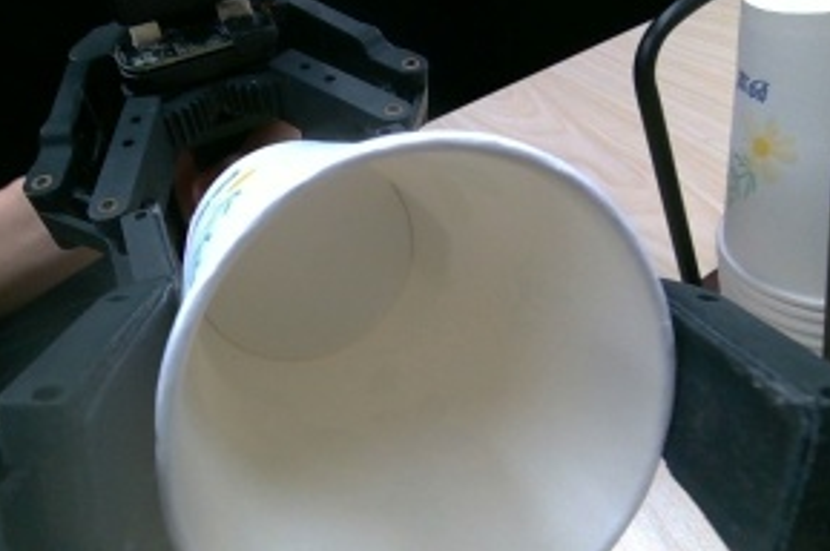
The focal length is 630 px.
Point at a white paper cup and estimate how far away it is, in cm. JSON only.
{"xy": [417, 388], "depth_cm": 12.7}
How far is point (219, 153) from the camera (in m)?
0.21
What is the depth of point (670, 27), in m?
0.19
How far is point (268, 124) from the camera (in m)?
0.20
